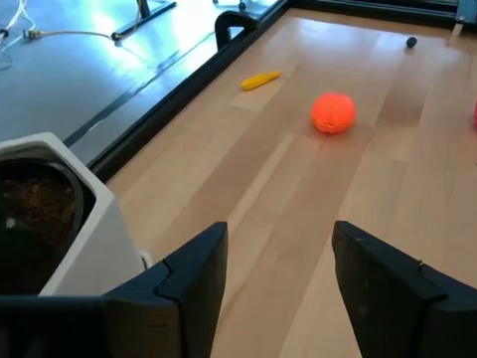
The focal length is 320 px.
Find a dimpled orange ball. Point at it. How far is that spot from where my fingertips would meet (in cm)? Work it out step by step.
Where the fingertips would meet: at (282, 238), depth ≈ 11.0 cm
Dimpled orange ball: at (332, 112), depth ≈ 36.8 cm
Forward = object depth - fingertip depth = 36.8 - 11.0 = 25.8 cm
Right of the fingertips ≈ 8.1 cm
Down from the fingertips ≈ -9.9 cm
Distance = sqrt(forward^2 + right^2 + down^2) = sqrt(25.8^2 + 8.1^2 + (-9.9)^2) = 28.8 cm
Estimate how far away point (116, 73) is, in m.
2.114
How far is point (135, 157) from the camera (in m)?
0.376
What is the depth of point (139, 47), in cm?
233.3
